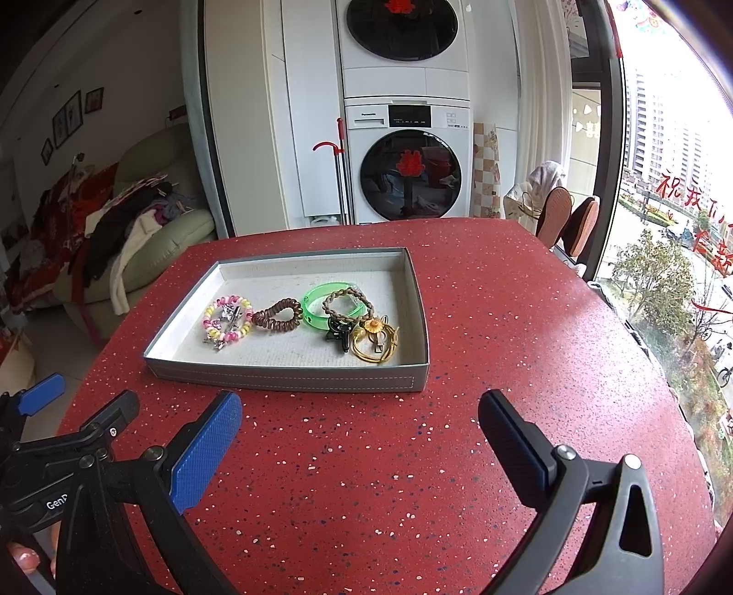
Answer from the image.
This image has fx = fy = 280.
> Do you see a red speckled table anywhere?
Yes
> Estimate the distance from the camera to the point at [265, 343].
It's about 29.0 cm away.
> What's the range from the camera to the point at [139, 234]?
Close to 88.2 cm.
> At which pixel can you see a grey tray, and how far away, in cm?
[284, 380], 23.0 cm
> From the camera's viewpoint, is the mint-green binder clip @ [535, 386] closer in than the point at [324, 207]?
The camera can't see the mint-green binder clip from here.
